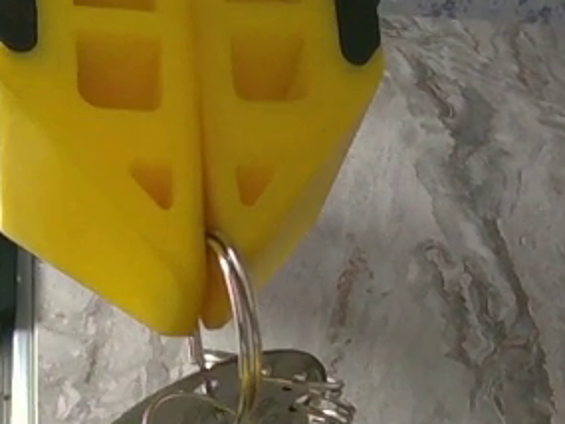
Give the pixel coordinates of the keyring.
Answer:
(248,310)

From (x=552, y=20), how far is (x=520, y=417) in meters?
0.570

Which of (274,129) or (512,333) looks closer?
(274,129)

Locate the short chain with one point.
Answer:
(314,423)

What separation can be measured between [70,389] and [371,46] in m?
0.356

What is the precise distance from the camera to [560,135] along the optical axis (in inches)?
27.28

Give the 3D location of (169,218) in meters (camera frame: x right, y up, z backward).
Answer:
(-0.013, -0.001, -0.089)

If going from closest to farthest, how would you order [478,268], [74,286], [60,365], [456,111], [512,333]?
[60,365] < [74,286] < [512,333] < [478,268] < [456,111]

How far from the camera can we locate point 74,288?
0.463m

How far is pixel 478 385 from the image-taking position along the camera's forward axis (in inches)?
18.96

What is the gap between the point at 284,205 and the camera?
9.4 cm

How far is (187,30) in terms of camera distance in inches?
3.80

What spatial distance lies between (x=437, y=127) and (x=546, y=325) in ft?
0.662

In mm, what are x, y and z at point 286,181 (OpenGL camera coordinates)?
(0, 4, -95)

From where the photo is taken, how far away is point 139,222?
3.48 inches

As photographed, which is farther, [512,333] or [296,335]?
[512,333]

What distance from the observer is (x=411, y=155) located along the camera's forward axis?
0.628m

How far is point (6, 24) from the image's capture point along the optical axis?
0.089 m
